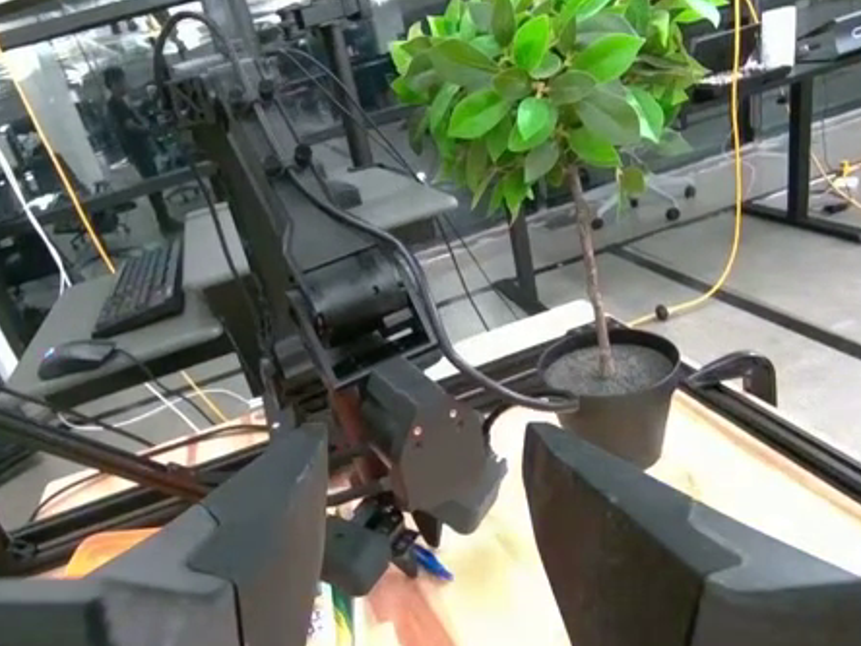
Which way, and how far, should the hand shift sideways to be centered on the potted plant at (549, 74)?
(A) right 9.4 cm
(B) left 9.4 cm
A
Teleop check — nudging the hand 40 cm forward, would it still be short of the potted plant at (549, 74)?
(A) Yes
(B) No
B
